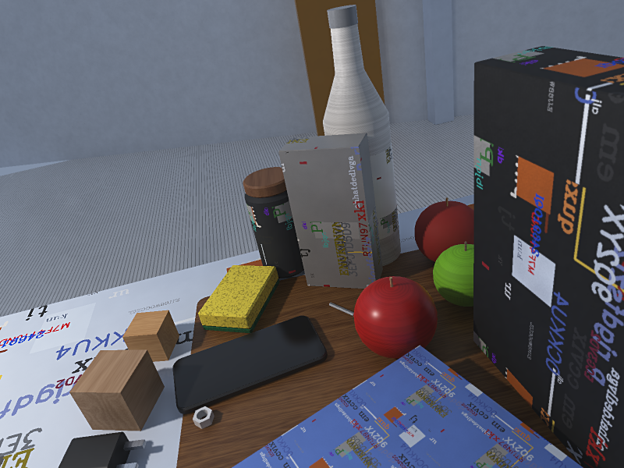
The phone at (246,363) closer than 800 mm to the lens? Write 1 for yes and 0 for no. 1
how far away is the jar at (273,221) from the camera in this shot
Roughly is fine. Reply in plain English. From where the picture was taken, the jar at (273,221) is about 562 mm away.
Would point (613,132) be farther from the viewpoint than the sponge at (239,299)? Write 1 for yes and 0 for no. 0
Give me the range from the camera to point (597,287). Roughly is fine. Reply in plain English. From where the picture was taken, point (597,287) is about 272 mm away.
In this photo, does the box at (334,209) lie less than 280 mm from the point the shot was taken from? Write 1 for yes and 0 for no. 0
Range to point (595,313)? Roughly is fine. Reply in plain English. The distance between the lens and point (595,313) is 280 mm.
